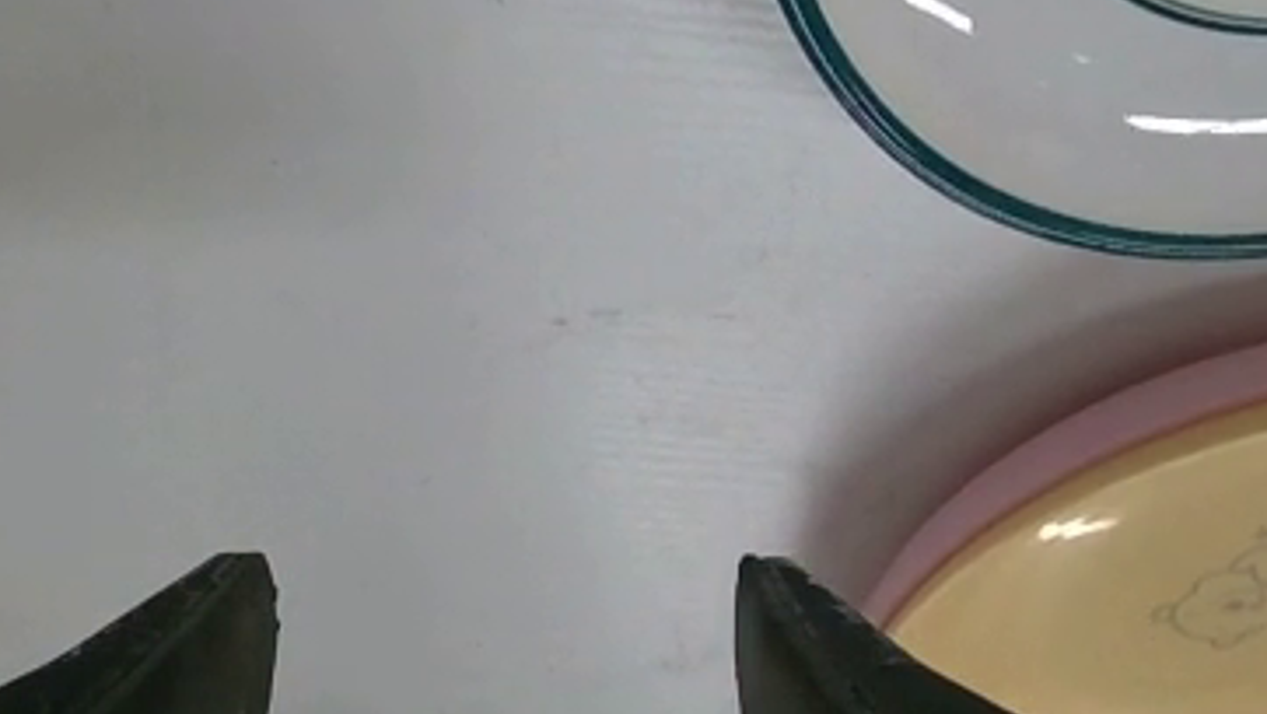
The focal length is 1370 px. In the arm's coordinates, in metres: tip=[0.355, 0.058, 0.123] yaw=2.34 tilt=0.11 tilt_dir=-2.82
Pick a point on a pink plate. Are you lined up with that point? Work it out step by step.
Pink plate: at (1065, 467)
Spot straight below the gripper: (481, 67)
Offset right in the image: about 0.111 m
Offset up in the image: about -0.078 m
Image right, in the arm's axes = (cos(yaw), sin(yaw)) = (cos(2.34), sin(2.34)) = (-0.696, 0.718)
Image up, in the arm's axes = (-sin(yaw), cos(yaw)) = (-0.718, -0.696)
Move = offset right * image right + offset up * image up = 0.111 * (-0.696, 0.718) + (-0.078) * (-0.718, -0.696) = (-0.021, 0.134) m
Goal = tip + move = (0.355, 0.058) + (-0.021, 0.134) = (0.334, 0.192) m
Length of the move = sqrt((-0.021)^2 + 0.134^2) = 0.136 m
Lined up (within 0.02 m)? 0.136 >= 0.02, so no
